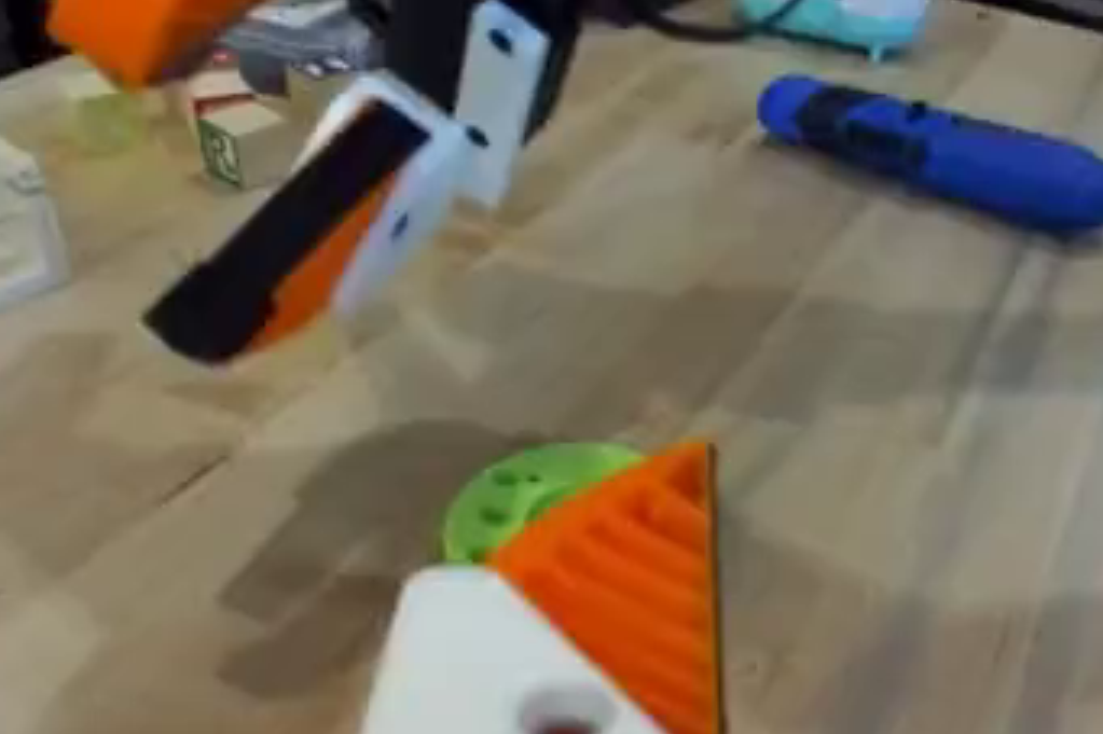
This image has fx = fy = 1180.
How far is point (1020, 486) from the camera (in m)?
0.452
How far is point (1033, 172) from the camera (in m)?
0.605
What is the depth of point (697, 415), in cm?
46.5
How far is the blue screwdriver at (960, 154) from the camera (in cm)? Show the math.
True span ≈ 4.2 cm
Endpoints: (947, 195), (973, 119)
Span in the image = sqrt((973 - 947)^2 + (195 - 119)^2) = 80 px
Depth = focal length * true span / span in the image = 1180 * 4.2 / 80 = 62.0 cm
